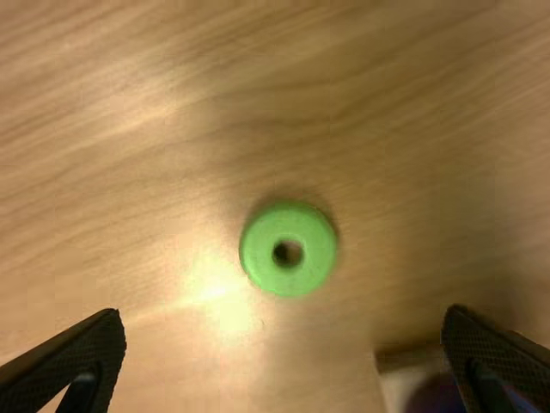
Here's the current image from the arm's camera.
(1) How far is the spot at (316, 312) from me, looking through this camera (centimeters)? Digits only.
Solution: 20.2
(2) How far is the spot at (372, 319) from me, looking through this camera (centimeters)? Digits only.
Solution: 20.2
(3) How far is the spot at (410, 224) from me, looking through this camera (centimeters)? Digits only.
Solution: 19.2
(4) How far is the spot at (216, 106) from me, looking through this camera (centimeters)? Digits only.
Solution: 18.2
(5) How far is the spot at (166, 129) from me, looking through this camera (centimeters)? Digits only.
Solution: 18.4
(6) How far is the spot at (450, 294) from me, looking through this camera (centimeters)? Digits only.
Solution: 19.9
